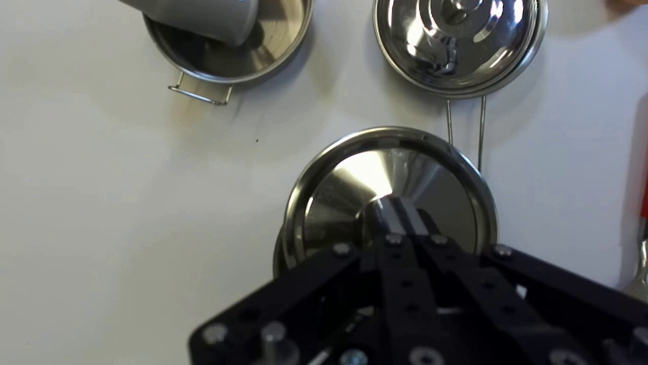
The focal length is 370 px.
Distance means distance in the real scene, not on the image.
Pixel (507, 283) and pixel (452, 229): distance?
They're about 8.3 centimetres apart.

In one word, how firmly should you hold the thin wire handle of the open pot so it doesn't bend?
Gently

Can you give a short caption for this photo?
A robot gripper reaches over shiny metal cookware on a white surface.

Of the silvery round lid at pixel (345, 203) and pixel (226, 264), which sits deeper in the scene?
Pixel (226, 264) is further.

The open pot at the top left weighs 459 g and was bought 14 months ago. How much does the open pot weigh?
459 g

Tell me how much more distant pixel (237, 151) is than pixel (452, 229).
6.1 centimetres behind.

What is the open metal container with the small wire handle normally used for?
It is normally used for cooking or holding food.

